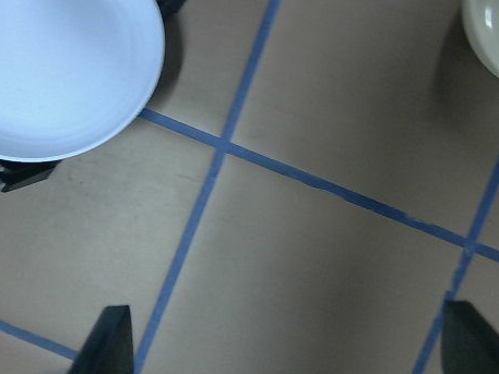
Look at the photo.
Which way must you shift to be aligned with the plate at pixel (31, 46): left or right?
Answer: Left for the plate at pixel (31, 46).
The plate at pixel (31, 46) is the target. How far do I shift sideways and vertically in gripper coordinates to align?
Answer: It's 0.203 m to the left and 0.101 m up.
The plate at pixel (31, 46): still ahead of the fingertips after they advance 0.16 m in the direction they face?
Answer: yes
